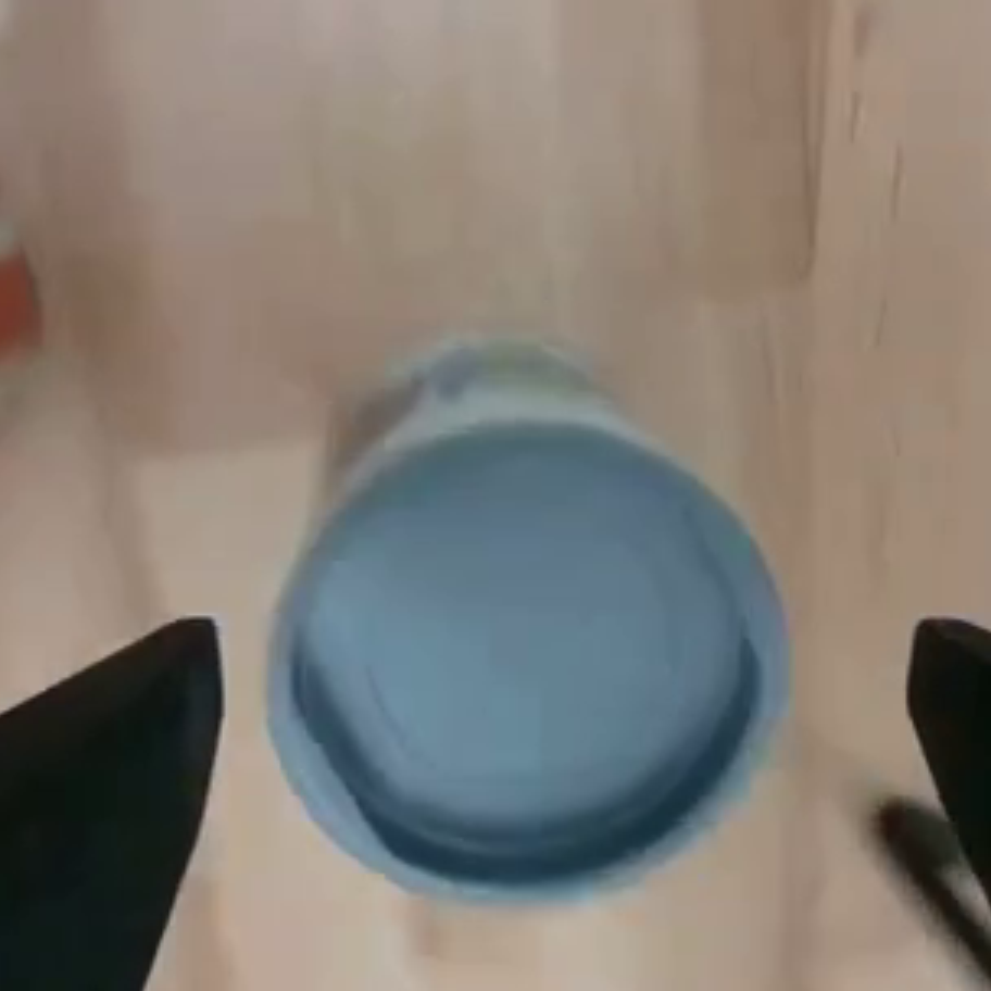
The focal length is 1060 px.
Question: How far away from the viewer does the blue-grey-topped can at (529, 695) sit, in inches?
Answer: around 5.4 inches

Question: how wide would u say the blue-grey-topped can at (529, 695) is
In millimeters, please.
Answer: around 63 millimeters

